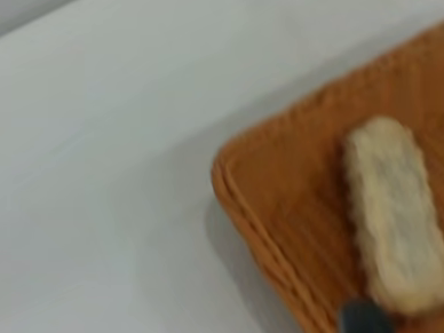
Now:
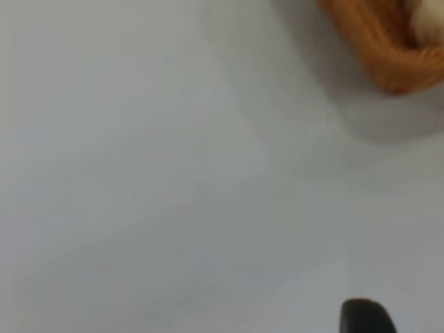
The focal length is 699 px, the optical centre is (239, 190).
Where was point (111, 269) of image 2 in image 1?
out of view
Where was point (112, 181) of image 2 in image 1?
out of view
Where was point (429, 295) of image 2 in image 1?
out of view
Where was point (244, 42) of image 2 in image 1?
[189, 300]
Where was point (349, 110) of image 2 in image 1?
out of view
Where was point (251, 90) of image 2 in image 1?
out of view
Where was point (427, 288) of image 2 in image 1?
out of view
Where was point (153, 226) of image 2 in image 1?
out of view
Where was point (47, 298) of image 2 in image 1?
out of view
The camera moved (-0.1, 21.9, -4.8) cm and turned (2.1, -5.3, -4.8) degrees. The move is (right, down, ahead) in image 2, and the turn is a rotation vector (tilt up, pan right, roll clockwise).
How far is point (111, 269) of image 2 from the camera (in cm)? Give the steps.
In image 1: out of view, so can't triangulate
Estimated depth ≈ 48.1 cm
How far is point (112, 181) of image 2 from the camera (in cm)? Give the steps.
In image 1: out of view, so can't triangulate
Estimated depth ≈ 51.2 cm
